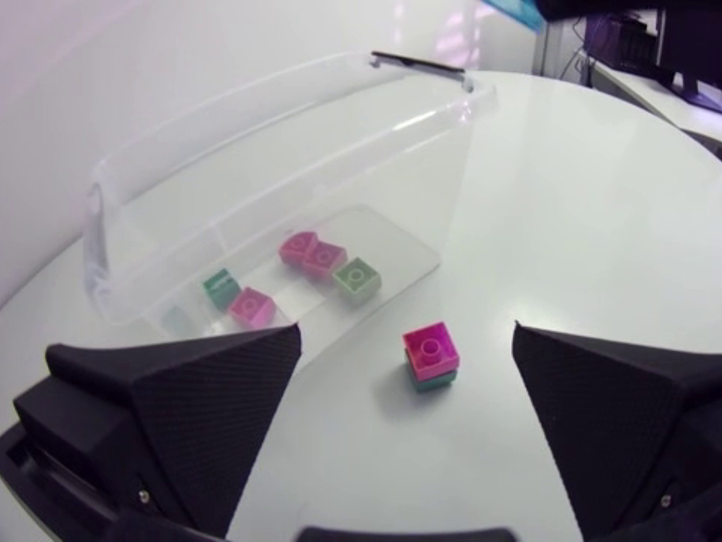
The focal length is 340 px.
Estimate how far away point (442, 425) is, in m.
0.229
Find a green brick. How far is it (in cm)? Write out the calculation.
Position in the image: (357, 279)
Opposite edges: (342, 295), (370, 267)
Size in the image = sqrt((370 - 342)^2 + (295 - 267)^2) = 40 px
Actual size: about 3.1 cm
Depth = focal length * actual size / size in the image = 340 * 3.1 / 40 = 26.4 cm
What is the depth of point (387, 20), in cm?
66.9
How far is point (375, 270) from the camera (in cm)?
26.5
